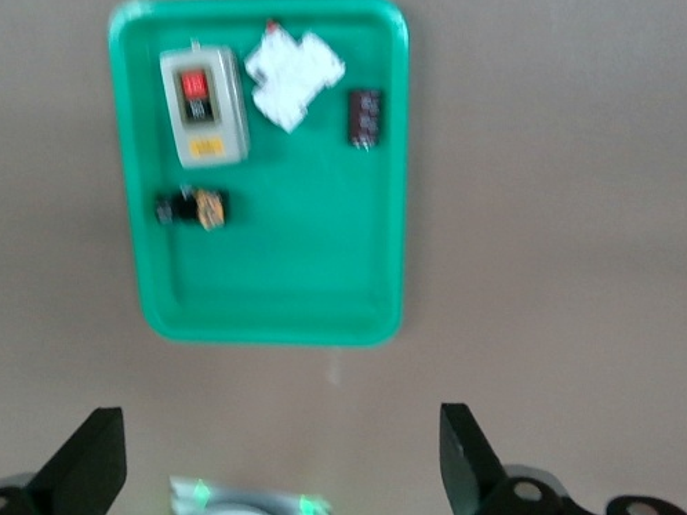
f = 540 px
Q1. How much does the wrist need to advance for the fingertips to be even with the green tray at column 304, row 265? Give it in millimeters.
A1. 384mm

